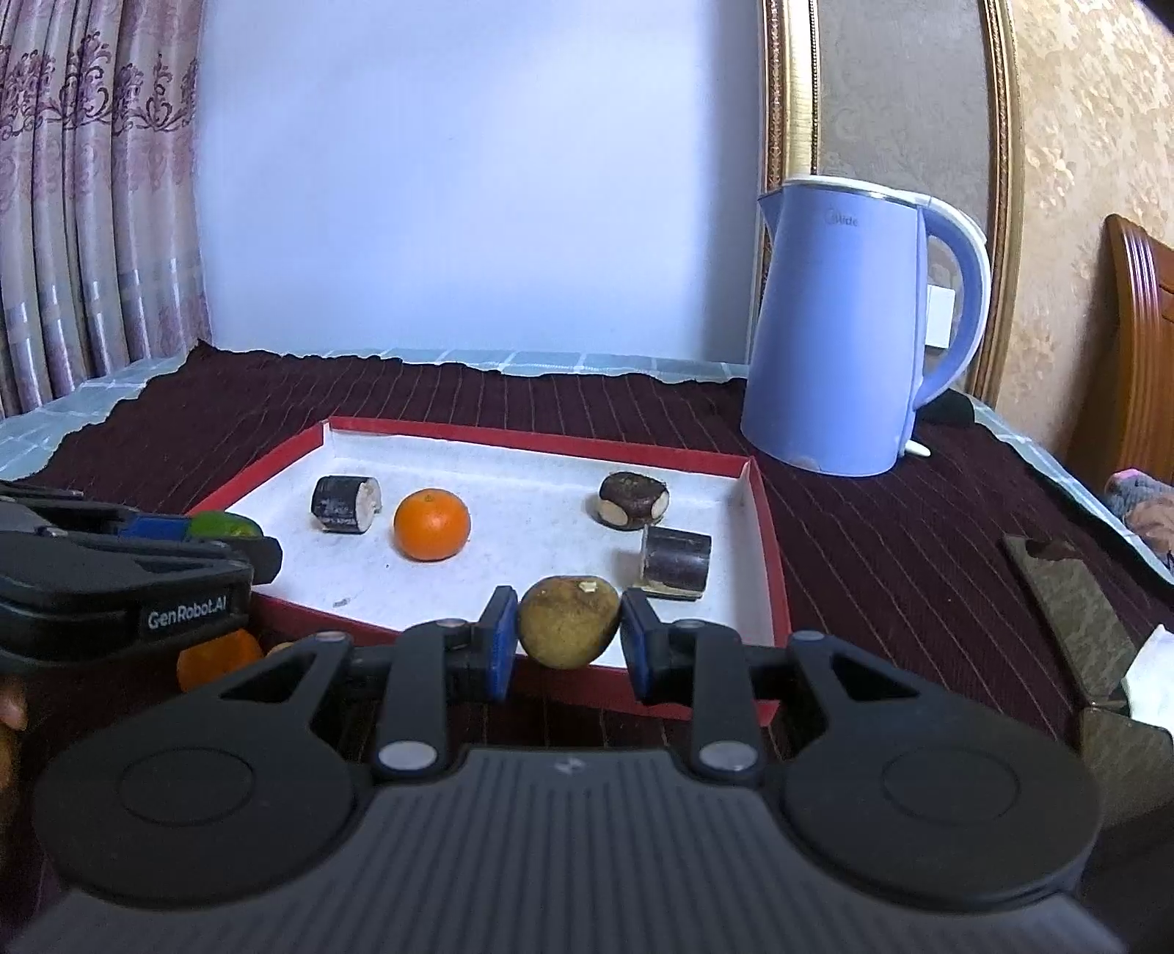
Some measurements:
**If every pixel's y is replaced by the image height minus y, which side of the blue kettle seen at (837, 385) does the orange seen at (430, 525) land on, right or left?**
left

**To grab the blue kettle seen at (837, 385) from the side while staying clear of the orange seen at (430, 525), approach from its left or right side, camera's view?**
right

